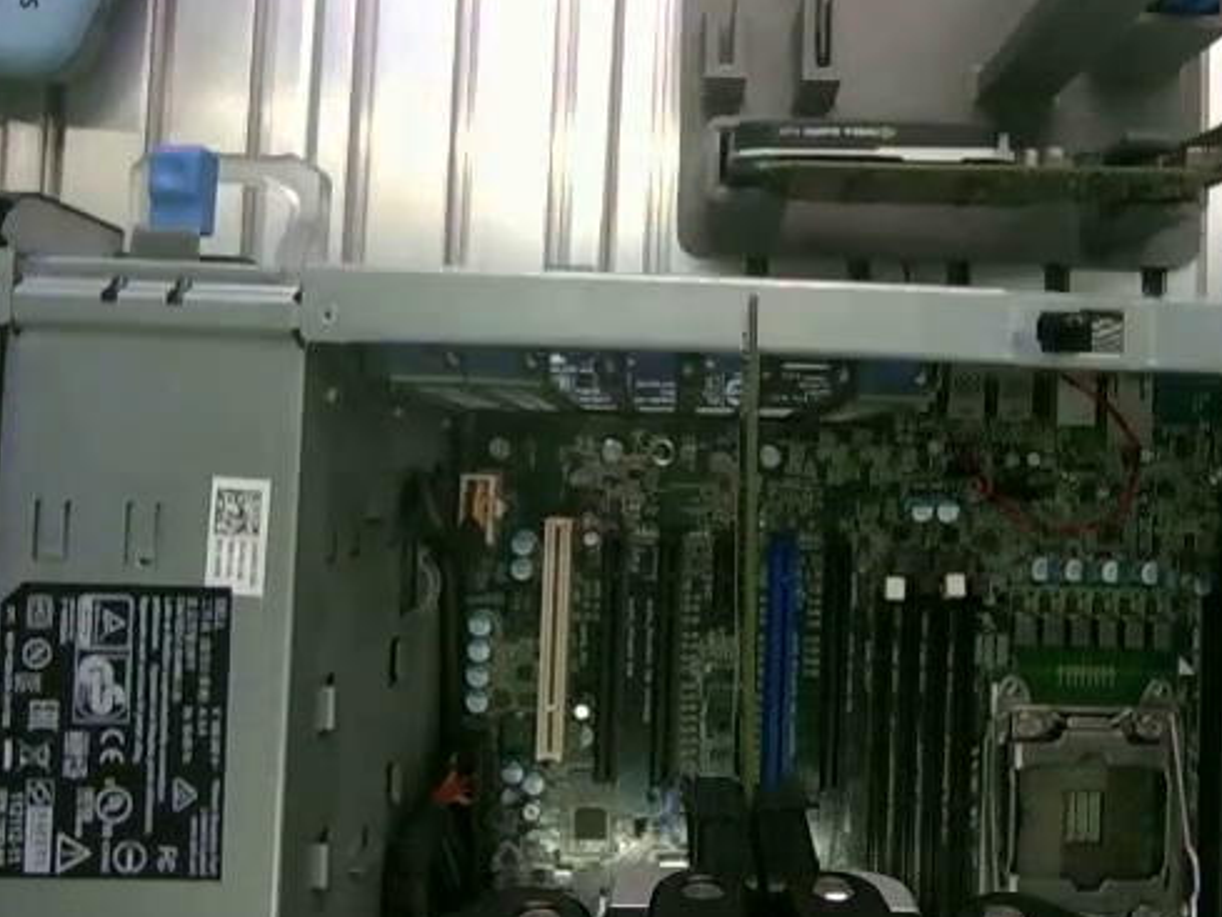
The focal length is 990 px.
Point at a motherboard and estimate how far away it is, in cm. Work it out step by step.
Position in the image: (908, 595)
Edges: (465, 624), (1201, 662)
Size in pixels = sqrt((1201 - 465)**2 + (662 - 624)**2) = 737 px
Physical size ~ 27.3 cm
Depth = focal length * physical size / size in pixels = 990 * 27.3 / 737 = 36.7 cm
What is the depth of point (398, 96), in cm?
38.5
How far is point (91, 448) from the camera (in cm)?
21.4
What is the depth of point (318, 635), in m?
0.234
